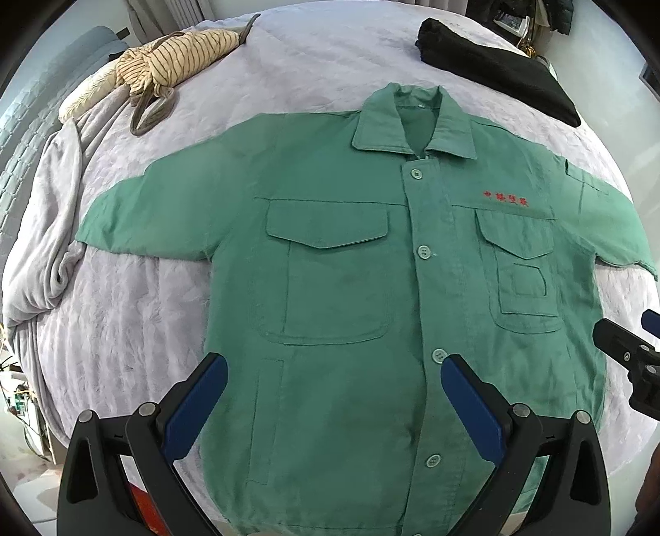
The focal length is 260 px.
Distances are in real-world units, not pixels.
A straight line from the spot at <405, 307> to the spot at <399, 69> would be 42.1 cm long.
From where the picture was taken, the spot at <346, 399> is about 17.8 cm away.
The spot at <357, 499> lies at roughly 14.6 cm from the camera.
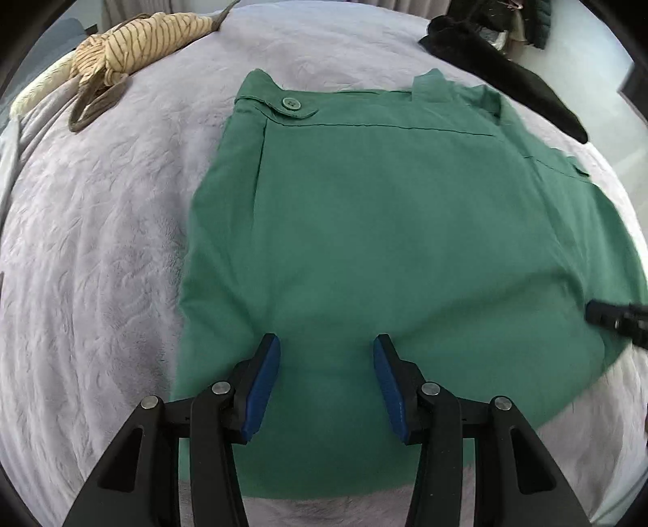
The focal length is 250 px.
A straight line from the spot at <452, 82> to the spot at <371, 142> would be 19.7 cm long.
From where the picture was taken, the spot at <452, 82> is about 20.2 cm away.
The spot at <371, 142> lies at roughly 14.6 cm from the camera.
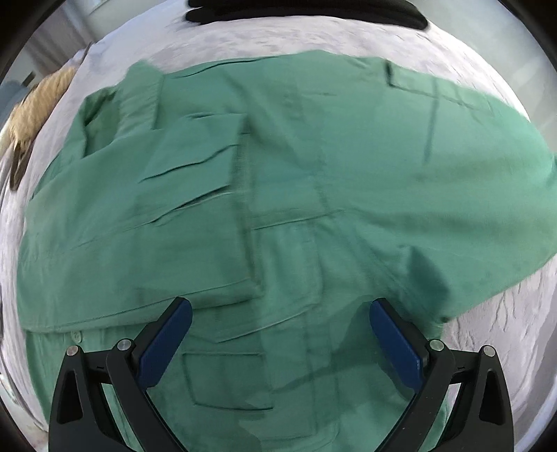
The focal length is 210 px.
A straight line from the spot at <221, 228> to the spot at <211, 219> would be 0.7 cm long.
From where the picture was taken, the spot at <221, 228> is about 9.6 cm away.
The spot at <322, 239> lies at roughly 9.5 cm from the camera.
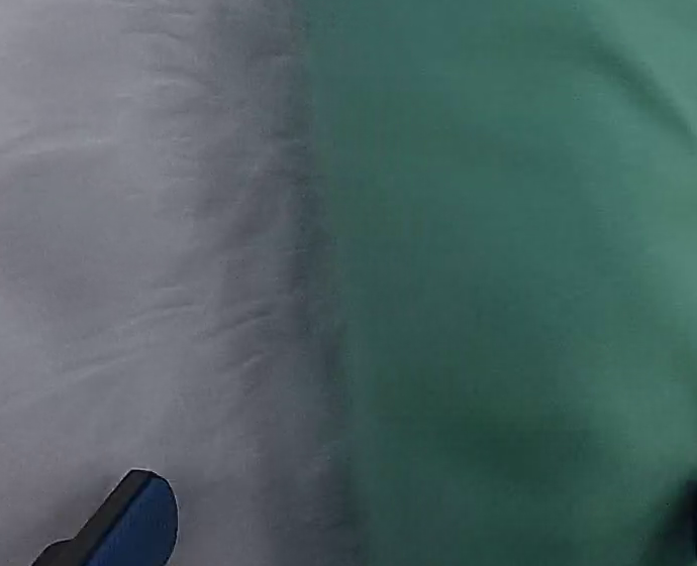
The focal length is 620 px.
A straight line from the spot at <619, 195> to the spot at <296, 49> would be 7.3 cm long.
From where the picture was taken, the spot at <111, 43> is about 11.4 cm away.
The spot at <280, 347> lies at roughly 11.5 cm from the camera.
